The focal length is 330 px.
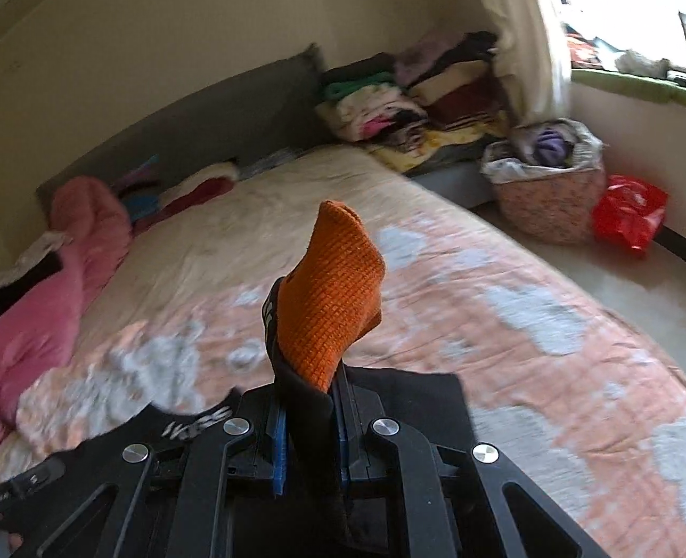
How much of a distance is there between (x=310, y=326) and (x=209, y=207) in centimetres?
141.7

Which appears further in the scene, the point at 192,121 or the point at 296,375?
the point at 192,121

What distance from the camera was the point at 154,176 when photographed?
1.53 meters

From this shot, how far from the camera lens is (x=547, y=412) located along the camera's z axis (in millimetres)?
234

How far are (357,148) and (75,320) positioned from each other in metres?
1.31

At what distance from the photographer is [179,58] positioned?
1562 mm

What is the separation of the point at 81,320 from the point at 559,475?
1.11 metres

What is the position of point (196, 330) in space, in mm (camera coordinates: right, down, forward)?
(-250, 89, 515)

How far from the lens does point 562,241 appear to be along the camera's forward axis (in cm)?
112.4

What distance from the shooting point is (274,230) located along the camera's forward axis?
2.734 feet

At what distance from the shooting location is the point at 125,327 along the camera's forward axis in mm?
578

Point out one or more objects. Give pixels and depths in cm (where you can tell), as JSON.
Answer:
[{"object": "red bag", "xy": [629, 212]}, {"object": "laundry basket", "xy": [546, 183], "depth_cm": 103.9}]

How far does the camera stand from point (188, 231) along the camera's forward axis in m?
1.12

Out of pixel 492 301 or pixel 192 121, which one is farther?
pixel 192 121

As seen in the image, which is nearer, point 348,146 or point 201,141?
point 348,146

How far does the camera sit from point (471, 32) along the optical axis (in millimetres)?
1330

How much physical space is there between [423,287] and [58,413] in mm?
682

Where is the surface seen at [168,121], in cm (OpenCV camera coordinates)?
(-101.7, -95.5, 158.9)
